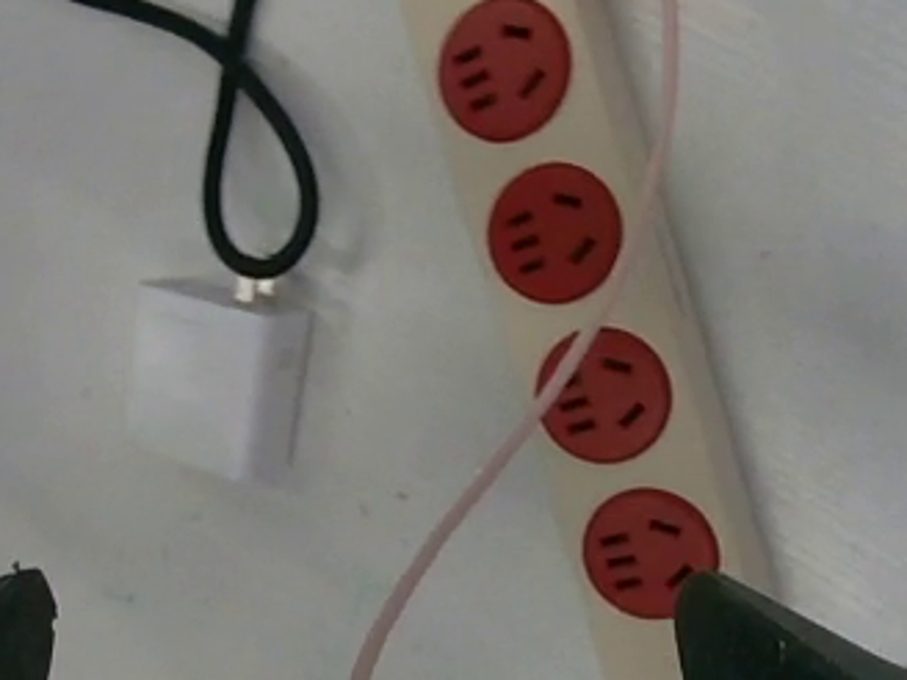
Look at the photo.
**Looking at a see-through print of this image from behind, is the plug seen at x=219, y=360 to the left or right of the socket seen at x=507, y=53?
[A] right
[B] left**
A

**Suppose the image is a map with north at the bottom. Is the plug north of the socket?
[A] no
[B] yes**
B

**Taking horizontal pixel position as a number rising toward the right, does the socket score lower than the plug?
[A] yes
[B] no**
B

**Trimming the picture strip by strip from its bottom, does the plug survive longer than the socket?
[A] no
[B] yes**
A

